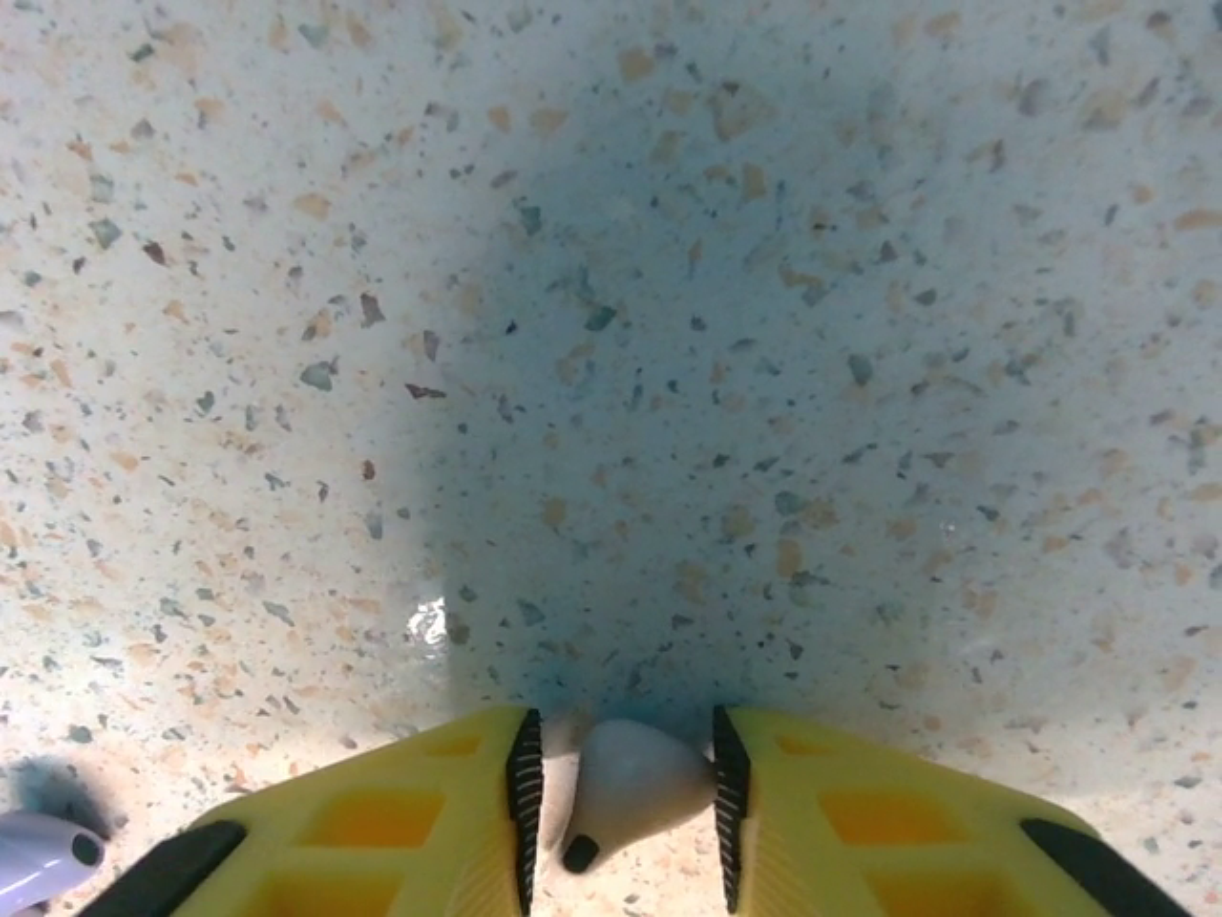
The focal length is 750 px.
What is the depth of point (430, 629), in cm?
9.2
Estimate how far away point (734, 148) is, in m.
0.068
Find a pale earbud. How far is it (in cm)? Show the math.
Location: (642, 782)
Edges: (594, 731), (647, 835)
Size in the image = √((647 - 594)² + (835 - 731)²) = 117 px
True size ≈ 1.4 cm
Depth = focal length × true size / size in the image = 750 × 1.4 / 117 = 9.0 cm
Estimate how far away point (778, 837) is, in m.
0.061
